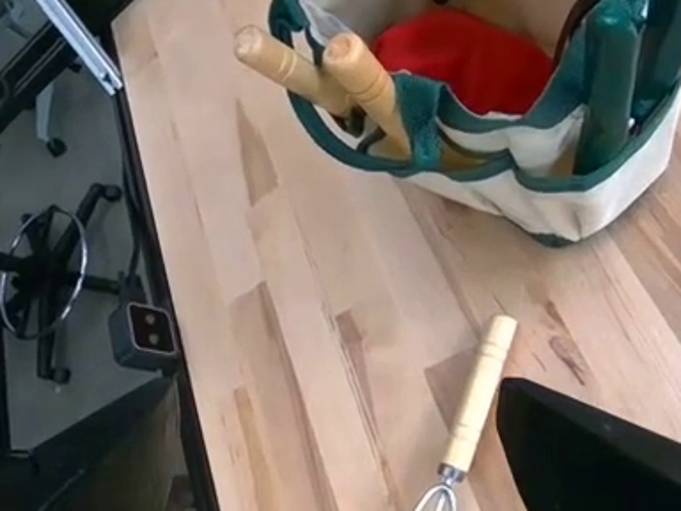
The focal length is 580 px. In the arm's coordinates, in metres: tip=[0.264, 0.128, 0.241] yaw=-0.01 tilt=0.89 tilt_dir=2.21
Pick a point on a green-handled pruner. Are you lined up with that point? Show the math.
Green-handled pruner: at (612, 70)
Spot straight below the gripper: (603, 454)
Offset right in the image ≈ 0.048 m
Offset up in the image ≈ 0.118 m
Image right, in the arm's axes = (cos(yaw), sin(yaw)) = (cos(-0.01), sin(-0.01)) = (1.000, -0.010)
Image up, in the arm's axes = (-sin(yaw), cos(yaw)) = (0.010, 1.000)
Move = offset right · image right + offset up · image up = 0.048 · (1.000, -0.010) + 0.118 · (0.010, 1.000) = (0.049, 0.118) m
Goal = tip + move = (0.264, 0.128) + (0.049, 0.118) = (0.313, 0.246) m
Distance to move = √(0.049² + 0.118²) = 0.128 m
Lined up (within 0.02 m)? 0.128 ≥ 0.02, so no
